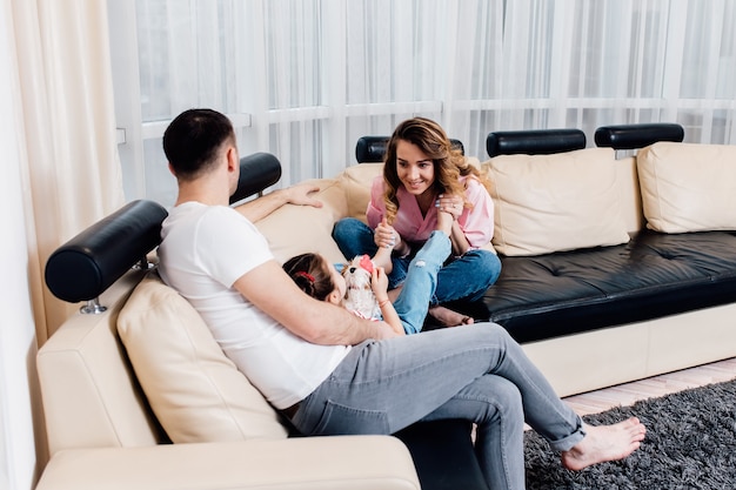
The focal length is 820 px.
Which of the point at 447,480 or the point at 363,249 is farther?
the point at 363,249

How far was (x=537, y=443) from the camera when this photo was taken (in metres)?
2.40

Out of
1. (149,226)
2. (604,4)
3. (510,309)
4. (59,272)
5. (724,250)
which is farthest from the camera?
(604,4)

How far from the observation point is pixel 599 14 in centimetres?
438

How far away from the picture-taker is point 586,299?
265 cm

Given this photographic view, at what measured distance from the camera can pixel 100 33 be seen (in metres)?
2.22

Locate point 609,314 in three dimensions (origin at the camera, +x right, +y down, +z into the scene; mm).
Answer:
(795, 228, 2693)

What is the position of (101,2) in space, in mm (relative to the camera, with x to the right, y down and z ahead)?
(-721, -656, 2217)

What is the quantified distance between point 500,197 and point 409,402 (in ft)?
5.07

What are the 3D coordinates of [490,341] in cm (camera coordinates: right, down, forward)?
(27, 21, 182)

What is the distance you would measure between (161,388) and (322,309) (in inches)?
13.9

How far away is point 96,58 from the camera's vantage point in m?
2.23

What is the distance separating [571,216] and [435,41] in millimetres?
1255

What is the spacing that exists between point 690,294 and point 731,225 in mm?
773

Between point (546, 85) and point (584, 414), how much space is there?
221cm

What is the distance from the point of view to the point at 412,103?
12.8 feet

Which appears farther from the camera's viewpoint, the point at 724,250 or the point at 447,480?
the point at 724,250

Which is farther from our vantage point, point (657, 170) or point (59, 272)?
point (657, 170)

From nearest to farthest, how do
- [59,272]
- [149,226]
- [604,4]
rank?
[59,272], [149,226], [604,4]

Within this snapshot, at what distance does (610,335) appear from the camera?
9.04 feet

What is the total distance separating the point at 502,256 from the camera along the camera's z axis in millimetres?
3080

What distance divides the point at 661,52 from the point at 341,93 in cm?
203

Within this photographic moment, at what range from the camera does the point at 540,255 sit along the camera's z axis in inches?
122
